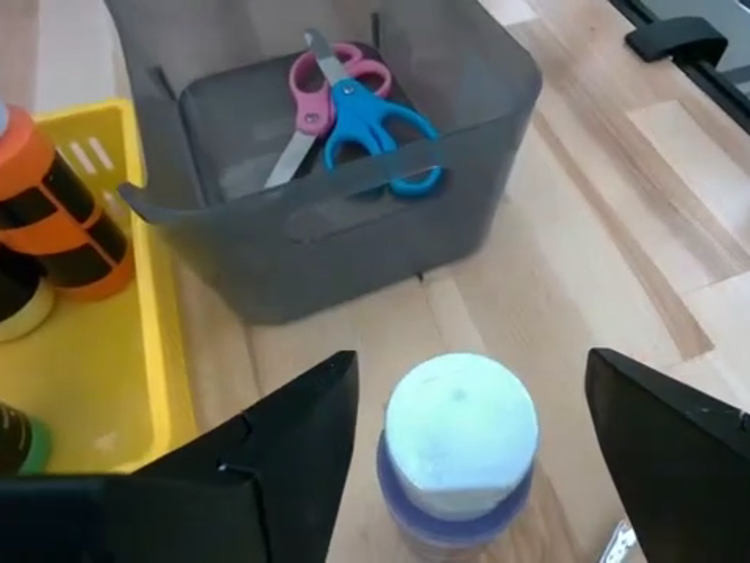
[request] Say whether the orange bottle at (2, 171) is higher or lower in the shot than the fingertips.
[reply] higher
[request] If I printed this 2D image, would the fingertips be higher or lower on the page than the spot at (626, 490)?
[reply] higher
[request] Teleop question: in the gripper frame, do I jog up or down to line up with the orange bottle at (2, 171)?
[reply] up
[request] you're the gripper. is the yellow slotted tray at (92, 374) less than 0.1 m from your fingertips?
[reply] no
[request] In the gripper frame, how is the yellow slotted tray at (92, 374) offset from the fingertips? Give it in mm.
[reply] 144 mm to the left / 44 mm down / 76 mm forward
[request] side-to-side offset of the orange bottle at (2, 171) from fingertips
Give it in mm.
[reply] 144 mm to the left
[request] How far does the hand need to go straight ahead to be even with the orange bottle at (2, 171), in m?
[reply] roughly 0.060 m
